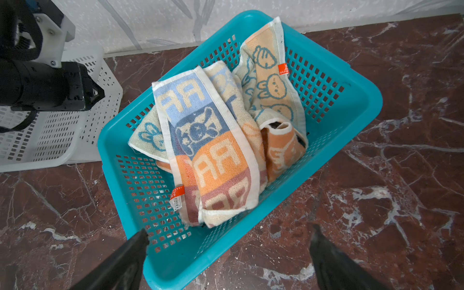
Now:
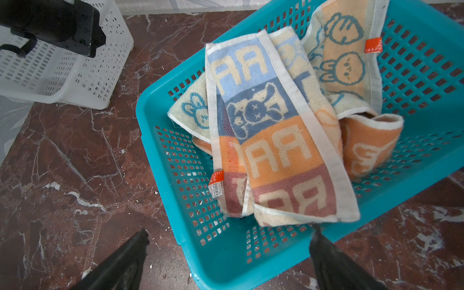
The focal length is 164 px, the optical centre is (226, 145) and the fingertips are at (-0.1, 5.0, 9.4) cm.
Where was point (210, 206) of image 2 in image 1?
[171, 218]
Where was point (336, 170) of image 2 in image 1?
[254, 170]
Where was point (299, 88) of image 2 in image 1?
[229, 109]
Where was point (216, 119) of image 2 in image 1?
[170, 142]
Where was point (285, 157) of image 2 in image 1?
[220, 166]
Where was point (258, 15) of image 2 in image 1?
[195, 54]
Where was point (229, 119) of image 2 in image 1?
[178, 141]
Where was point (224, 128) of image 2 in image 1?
[178, 148]
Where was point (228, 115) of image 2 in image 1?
[177, 137]
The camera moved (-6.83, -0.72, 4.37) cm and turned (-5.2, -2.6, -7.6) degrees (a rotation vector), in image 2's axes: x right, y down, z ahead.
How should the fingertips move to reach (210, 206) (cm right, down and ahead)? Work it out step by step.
Same point in image 1: (171, 218)
Lens distortion: small
Corrected for the turn = (171, 218) rotated by (5.2, 2.6, 7.6) degrees = (173, 193)
Disparity in x = 173 - 210 = -37 px
Pixels from centre = 173 - 226 = -53 px
Depth = (focal length * move right - pixels from centre * move ahead) / disparity = (164 * (-6.83) - (-53) * 4.37) / (-37) = (-1120.12 - (-231.61)) / (-37) = -888.51 / (-37) = 24.0 cm
Right of the camera: about -2.3 cm
Down from the camera: about 8.3 cm
From the fingertips = (right, down, depth) - fingertips = (-2.3, 8.3, 24.0) - (-0.1, 5.0, 9.4) = (-2.2, 3.3, 14.6) cm
Between the fingers? no
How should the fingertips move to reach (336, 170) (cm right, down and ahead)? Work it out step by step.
Same point in image 1: (254, 170)
Lens distortion: small
Corrected for the turn = (254, 170) rotated by (5.2, 2.6, 7.6) degrees = (259, 159)
Disparity in x = 259 - 336 = -77 px
Pixels from centre = 259 - 226 = 33 px
Depth = (focal length * move right - pixels from centre * move ahead) / disparity = (164 * (-6.83) - 33 * 4.37) / (-77) = (-1120.12 - 144.21) / (-77) = -1264.33 / (-77) = 16.4 cm
Right of the camera: about 11.1 cm
Down from the camera: about 2.3 cm
From the fingertips = (right, down, depth) - fingertips = (11.1, 2.3, 16.4) - (-0.1, 5.0, 9.4) = (11.2, -2.7, 7.0) cm
Between the fingers? no
